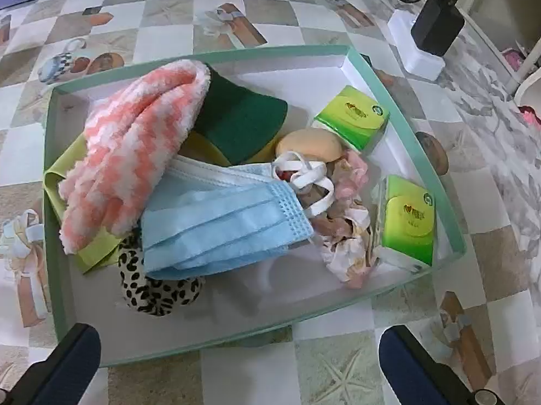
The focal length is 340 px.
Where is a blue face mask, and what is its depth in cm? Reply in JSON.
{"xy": [208, 218], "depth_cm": 16.4}
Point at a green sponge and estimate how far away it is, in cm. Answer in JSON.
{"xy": [238, 124], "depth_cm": 23.2}
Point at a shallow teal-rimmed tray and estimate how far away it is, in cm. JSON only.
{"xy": [278, 292], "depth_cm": 21.8}
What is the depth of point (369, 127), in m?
0.251
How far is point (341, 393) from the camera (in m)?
0.194
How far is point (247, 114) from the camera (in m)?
0.236
